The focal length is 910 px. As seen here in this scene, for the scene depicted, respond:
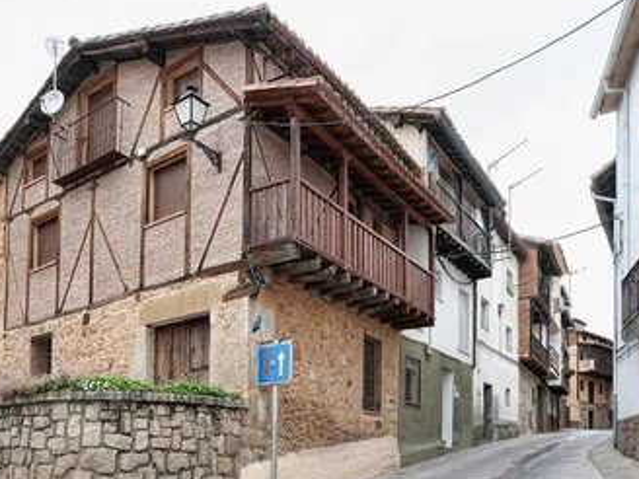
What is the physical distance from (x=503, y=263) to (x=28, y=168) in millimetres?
15972

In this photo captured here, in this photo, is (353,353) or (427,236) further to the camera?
(427,236)

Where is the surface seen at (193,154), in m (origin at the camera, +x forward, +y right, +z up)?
(14.13, -1.97, 1.33)

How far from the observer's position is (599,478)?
47.4ft

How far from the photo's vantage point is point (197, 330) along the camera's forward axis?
13.8 meters

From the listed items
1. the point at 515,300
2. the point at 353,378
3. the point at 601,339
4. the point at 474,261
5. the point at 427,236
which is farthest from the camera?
the point at 601,339

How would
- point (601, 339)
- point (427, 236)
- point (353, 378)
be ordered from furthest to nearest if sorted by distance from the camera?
point (601, 339)
point (427, 236)
point (353, 378)

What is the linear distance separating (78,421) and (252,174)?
459 cm

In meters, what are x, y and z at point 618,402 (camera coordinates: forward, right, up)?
(18.89, 6.11, -3.33)

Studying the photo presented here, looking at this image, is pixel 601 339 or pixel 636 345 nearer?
pixel 636 345

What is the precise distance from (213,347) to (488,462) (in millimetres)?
7849

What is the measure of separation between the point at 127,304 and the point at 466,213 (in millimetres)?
10939

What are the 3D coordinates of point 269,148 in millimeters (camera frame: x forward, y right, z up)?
(13773, -758, 1374)

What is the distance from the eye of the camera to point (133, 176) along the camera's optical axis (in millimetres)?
15280

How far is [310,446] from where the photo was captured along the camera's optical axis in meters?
13.6

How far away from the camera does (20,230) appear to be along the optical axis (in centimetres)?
1855

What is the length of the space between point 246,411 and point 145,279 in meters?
3.56

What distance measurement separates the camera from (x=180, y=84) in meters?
15.0

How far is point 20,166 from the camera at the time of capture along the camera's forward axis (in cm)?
1908

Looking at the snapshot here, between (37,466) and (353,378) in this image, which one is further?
(353,378)

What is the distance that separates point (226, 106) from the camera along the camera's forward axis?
13.8 meters

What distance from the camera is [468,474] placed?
16.0 meters

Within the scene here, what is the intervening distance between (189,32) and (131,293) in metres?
4.32
